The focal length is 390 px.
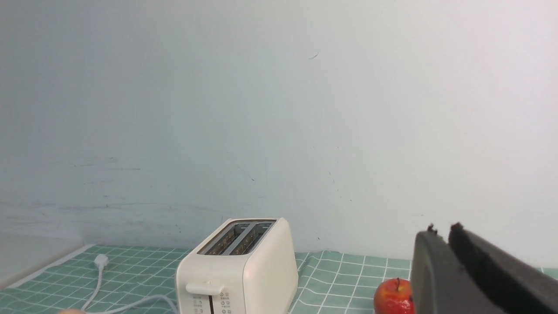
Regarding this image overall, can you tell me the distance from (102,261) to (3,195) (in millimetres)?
551

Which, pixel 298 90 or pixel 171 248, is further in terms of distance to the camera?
pixel 171 248

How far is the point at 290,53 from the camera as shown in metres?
0.846

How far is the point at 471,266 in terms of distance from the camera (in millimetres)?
90

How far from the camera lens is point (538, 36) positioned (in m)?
0.696

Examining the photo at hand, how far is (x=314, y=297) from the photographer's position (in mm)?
768

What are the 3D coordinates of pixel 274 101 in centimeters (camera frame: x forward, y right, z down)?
(88.5, -2.8, -14.0)

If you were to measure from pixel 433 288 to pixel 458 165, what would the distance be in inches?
30.47

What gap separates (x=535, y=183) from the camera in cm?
75.4

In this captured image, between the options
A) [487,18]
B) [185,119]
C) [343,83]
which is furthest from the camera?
[185,119]

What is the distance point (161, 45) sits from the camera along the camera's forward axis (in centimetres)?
94.5

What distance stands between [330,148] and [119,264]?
62.7 cm

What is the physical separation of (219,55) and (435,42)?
458 mm

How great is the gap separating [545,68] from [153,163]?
0.896m

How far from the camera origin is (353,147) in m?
0.852

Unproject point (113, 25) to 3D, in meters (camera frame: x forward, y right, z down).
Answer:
(0.973, -0.426, -0.341)

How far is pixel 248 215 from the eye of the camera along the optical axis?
3.242 feet

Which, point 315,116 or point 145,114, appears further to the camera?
point 145,114

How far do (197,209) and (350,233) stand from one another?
40.6 centimetres

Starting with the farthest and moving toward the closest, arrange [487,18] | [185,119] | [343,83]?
[185,119] > [343,83] > [487,18]

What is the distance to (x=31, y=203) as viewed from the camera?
1244 millimetres

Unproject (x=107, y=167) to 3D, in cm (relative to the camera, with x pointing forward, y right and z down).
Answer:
(110.3, -50.1, 1.0)
